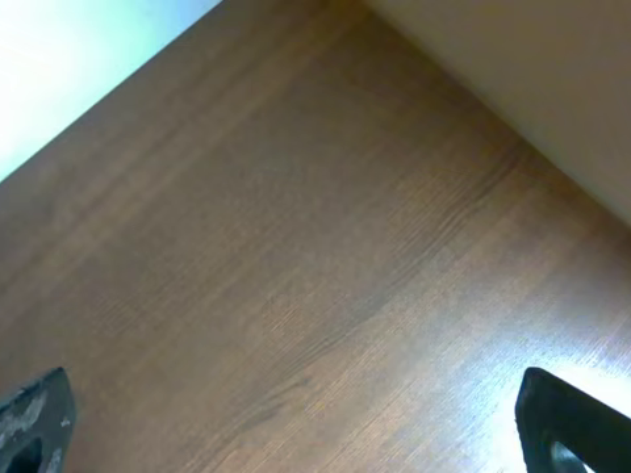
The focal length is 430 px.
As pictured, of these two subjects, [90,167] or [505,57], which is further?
[90,167]

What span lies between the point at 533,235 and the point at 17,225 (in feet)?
1.963

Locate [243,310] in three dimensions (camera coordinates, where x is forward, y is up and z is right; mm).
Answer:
(468, -82, -79)

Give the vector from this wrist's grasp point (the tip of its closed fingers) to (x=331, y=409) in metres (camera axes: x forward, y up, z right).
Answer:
(0.352, -0.146, 0.021)

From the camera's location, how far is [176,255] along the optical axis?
0.481 m

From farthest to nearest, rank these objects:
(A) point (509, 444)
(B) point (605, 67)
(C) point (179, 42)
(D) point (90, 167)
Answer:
(C) point (179, 42) > (D) point (90, 167) > (A) point (509, 444) > (B) point (605, 67)

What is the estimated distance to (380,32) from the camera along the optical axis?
1.797 feet

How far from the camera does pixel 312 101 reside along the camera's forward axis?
52.5 cm

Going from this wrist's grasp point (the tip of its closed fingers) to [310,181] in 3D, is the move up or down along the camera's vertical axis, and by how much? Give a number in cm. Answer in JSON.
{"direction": "up", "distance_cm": 9.8}

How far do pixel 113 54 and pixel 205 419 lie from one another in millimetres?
427

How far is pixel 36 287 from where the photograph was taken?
0.472 m

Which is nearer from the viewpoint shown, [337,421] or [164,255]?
[337,421]

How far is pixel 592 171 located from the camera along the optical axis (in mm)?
473

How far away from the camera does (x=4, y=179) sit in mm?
500

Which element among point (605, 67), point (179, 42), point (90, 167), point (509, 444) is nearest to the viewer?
point (605, 67)

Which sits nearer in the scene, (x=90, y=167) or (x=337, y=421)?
(x=337, y=421)

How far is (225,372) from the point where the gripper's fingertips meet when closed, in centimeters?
38.7

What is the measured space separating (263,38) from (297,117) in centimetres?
12.1

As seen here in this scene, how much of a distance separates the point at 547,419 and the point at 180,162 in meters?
0.486

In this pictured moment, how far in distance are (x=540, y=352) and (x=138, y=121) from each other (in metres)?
0.534

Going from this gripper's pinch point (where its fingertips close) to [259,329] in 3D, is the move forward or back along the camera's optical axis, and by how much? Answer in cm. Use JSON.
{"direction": "forward", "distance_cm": 36.9}

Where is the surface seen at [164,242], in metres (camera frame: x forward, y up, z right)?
(0.485, -0.007, -0.173)

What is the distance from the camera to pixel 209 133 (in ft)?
1.690

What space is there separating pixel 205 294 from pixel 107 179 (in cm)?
18.7

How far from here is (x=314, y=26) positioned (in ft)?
1.803

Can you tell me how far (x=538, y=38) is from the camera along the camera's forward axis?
405 mm

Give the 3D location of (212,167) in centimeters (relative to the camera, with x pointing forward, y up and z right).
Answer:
(50.5, 8.2, -12.3)
